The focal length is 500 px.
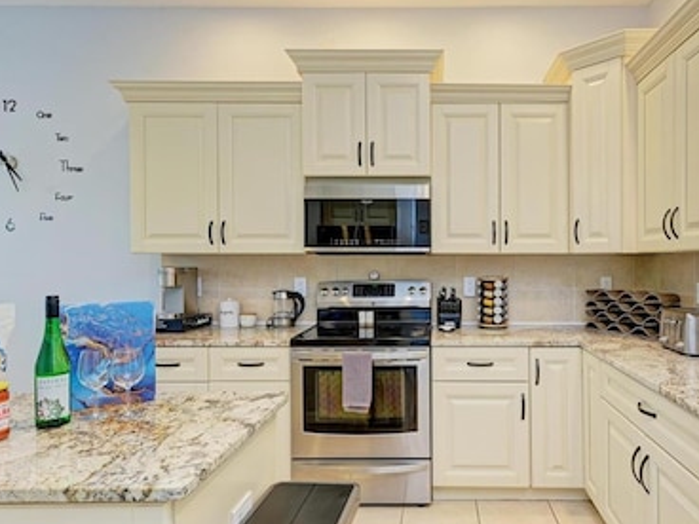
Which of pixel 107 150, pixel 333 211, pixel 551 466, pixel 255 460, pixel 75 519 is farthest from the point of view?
pixel 107 150

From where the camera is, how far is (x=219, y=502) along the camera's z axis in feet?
3.79

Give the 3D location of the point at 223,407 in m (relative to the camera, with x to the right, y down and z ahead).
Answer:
(-0.33, 0.40, 1.45)

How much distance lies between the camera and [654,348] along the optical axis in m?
2.22

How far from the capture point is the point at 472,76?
3188 millimetres

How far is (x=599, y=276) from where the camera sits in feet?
10.1

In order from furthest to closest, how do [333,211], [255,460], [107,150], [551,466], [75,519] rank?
[107,150] → [333,211] → [551,466] → [255,460] → [75,519]

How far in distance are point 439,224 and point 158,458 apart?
2.17 metres

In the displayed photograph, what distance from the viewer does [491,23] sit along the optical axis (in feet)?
10.4

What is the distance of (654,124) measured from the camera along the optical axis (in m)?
2.23

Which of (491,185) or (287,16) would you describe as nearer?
(491,185)

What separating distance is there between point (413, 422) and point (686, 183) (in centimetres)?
178

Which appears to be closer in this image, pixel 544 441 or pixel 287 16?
pixel 544 441

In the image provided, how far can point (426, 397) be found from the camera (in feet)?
8.70

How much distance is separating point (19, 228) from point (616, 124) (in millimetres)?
3816

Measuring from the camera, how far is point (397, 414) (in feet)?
8.78

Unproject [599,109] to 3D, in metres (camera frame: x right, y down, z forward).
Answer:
(1.42, -0.86, 2.60)

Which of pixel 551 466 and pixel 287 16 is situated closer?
pixel 551 466

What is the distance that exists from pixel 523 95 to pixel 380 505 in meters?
2.47

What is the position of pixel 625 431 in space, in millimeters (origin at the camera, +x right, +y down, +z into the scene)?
(1161, 710, 1908)

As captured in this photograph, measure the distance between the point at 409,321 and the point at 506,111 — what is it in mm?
1435

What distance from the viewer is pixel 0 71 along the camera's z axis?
144 inches

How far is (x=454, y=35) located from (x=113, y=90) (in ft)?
7.54
